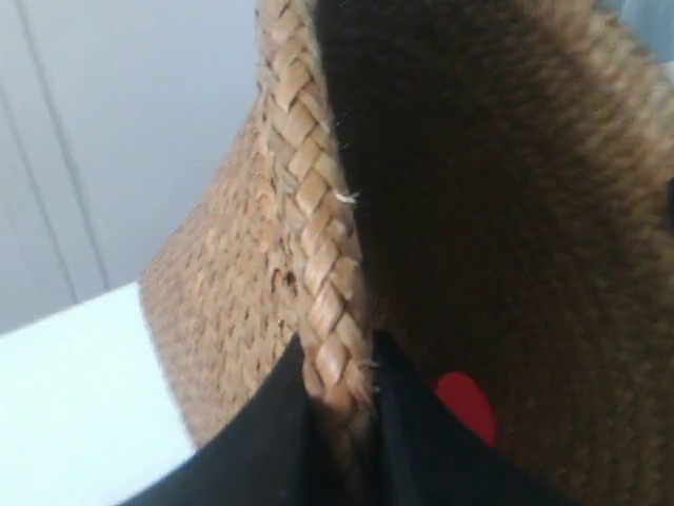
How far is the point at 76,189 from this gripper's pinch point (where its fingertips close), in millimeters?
623

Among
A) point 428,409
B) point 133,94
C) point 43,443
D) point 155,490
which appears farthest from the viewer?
point 133,94

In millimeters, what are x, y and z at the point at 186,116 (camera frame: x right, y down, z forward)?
(-189, -144, 662)

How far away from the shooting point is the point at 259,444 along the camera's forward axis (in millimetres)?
73

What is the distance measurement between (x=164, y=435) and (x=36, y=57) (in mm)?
419

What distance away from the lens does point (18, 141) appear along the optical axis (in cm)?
59.4

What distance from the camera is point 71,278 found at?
693mm

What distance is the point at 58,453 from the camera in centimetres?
46.5

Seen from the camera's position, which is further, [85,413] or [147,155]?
[147,155]

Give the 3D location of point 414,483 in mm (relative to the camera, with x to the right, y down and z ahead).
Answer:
(10, 31, 63)

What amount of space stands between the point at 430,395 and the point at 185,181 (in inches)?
25.99

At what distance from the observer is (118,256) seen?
2.330 feet

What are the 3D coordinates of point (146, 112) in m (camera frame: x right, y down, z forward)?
(-0.231, -0.144, 0.640)

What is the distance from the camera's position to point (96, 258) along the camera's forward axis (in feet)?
2.288

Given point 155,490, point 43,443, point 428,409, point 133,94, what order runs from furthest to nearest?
point 133,94 → point 43,443 → point 428,409 → point 155,490

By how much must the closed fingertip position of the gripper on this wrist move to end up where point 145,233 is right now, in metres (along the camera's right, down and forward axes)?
(-0.261, -0.026, 0.594)

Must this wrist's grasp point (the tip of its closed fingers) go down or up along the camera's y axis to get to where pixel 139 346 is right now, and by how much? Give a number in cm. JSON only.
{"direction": "down", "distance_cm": 9.8}

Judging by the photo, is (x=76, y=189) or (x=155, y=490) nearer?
(x=155, y=490)

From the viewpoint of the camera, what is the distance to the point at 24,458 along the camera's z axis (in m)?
0.461

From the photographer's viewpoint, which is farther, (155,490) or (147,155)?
(147,155)

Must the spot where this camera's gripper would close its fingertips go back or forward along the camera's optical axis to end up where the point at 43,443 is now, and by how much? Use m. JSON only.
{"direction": "forward", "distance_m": 0.355}

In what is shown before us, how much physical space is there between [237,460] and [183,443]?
1.492 feet

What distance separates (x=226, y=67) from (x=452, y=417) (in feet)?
2.085

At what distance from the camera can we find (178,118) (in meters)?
0.659

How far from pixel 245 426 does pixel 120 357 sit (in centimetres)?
54.5

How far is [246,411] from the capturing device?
82 mm

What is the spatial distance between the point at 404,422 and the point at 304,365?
23 millimetres
